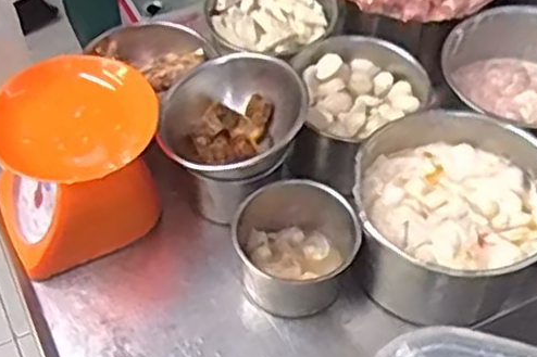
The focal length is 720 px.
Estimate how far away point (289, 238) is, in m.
0.660
